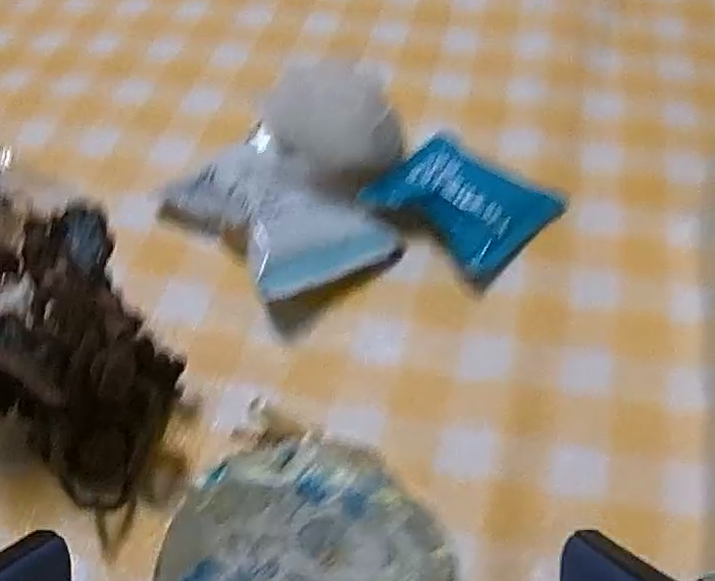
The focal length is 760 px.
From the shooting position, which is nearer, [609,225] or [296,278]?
[296,278]

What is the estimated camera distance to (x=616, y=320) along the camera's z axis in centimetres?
28.1

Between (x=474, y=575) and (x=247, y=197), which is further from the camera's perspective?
(x=247, y=197)

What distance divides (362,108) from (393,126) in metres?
0.015

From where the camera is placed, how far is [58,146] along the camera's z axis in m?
0.355

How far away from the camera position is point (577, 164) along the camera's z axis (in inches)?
13.19

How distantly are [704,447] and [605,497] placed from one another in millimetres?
42

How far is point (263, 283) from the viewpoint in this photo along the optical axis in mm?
279

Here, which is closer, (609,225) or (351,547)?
(351,547)

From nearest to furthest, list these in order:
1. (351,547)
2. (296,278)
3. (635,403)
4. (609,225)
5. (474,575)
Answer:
(351,547)
(474,575)
(635,403)
(296,278)
(609,225)

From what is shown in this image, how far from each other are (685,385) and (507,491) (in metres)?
0.080

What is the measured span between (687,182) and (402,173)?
0.432 ft

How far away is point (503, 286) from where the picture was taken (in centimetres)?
29.6

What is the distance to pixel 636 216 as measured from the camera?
31.3 centimetres

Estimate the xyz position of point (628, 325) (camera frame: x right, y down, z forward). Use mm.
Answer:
(104, 12, 279)

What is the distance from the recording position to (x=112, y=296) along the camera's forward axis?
0.238 meters

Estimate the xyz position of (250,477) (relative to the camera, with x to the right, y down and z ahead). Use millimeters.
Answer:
(-28, 50, 197)

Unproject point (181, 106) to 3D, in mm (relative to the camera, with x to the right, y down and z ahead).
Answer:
(-89, -94, 372)

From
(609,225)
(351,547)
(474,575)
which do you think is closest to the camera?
(351,547)

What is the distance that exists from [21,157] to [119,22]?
0.391 ft

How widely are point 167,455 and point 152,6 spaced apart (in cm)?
29.4

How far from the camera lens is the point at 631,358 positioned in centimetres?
26.9

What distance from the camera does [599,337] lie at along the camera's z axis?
27.7cm
